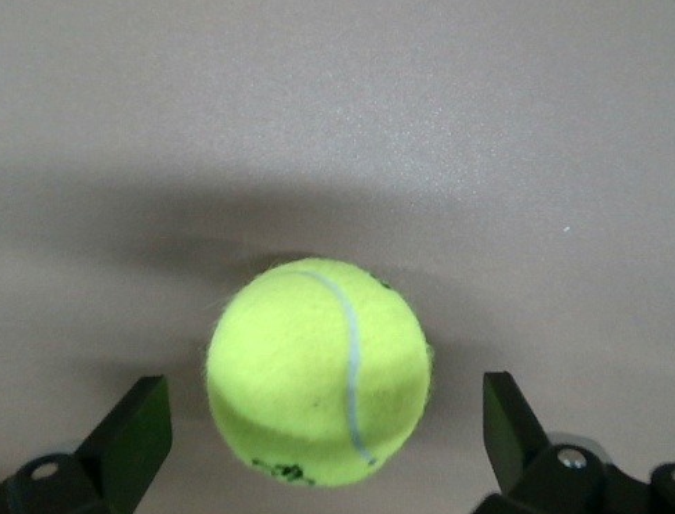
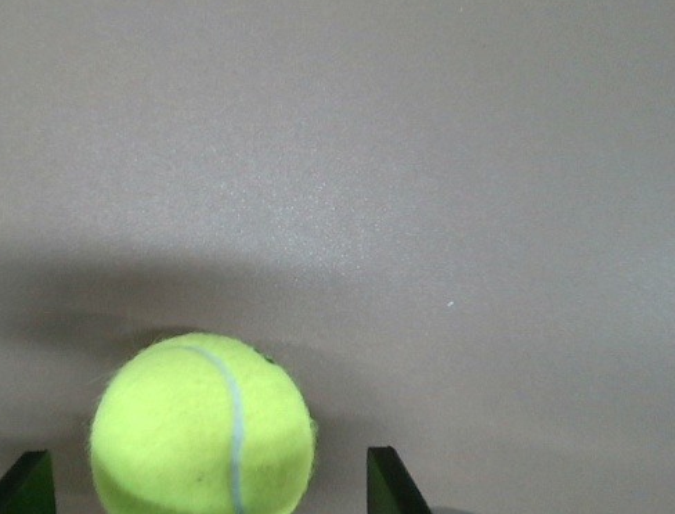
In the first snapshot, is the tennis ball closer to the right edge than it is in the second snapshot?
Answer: yes
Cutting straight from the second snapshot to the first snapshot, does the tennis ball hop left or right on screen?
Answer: right
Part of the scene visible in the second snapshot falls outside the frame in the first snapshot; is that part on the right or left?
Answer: right
